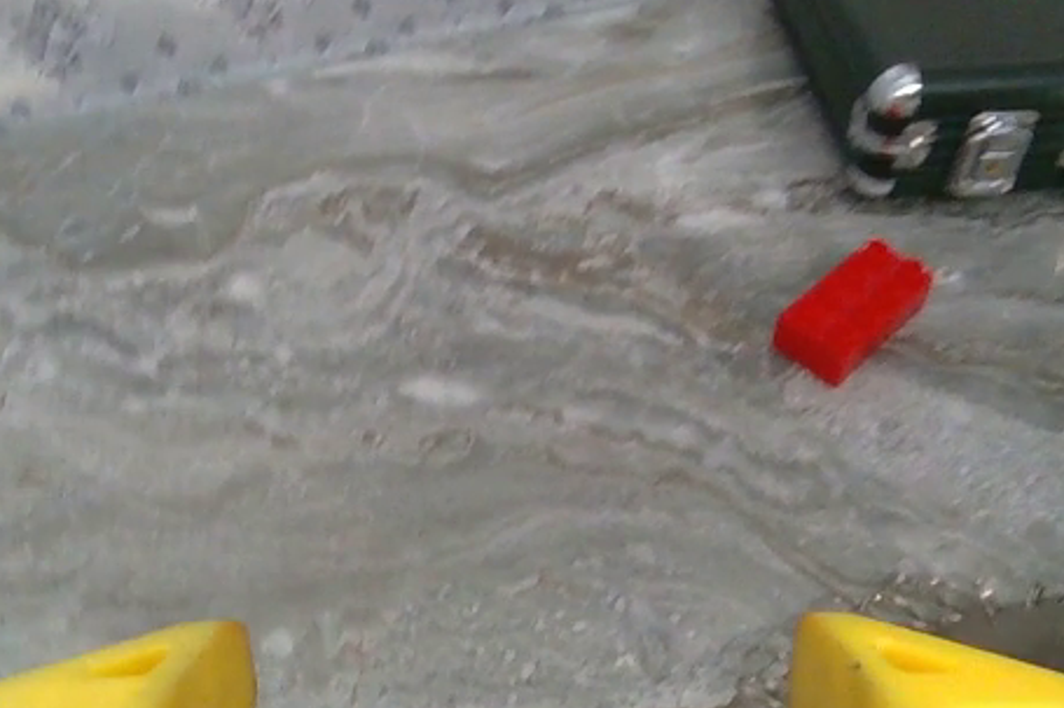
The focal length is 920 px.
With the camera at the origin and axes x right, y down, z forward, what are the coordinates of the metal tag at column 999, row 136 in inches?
[8.2, -3.1, 15.2]

